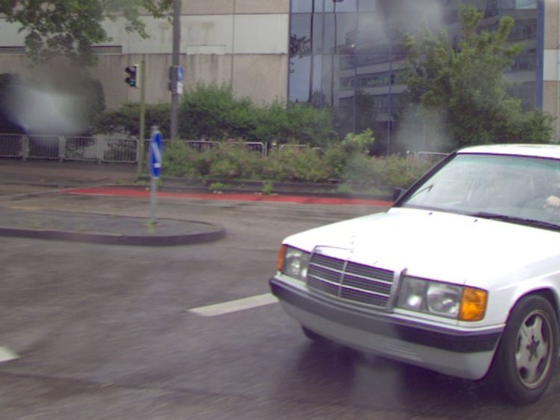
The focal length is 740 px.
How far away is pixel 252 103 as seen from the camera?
1010 inches

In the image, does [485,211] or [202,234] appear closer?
[485,211]

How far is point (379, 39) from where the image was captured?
2937 cm

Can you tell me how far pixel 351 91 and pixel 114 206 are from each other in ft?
61.0

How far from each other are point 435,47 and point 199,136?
8.36 metres

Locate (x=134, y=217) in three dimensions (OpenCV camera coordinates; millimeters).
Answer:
(-2028, 98, 10264)

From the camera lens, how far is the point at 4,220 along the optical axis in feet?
30.5

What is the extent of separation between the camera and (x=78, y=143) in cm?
2659

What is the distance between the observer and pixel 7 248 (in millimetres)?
8248

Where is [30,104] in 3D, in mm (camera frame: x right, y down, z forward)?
(-9099, -3690, 26373)

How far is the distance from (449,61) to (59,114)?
13729 millimetres

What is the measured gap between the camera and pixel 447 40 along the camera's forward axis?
24174 millimetres

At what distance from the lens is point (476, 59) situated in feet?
75.6

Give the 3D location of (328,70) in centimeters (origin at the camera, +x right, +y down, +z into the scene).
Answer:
(200, -552, 3001)

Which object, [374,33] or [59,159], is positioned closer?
[59,159]

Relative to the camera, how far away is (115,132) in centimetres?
3214

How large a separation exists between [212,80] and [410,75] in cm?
1027

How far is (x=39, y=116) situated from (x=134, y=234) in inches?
759

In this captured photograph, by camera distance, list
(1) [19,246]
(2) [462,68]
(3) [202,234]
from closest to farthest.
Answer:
(1) [19,246]
(3) [202,234]
(2) [462,68]

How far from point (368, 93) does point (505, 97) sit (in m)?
7.31

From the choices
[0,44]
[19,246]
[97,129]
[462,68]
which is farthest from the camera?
[0,44]

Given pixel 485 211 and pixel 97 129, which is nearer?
pixel 485 211

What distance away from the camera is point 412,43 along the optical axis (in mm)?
23484
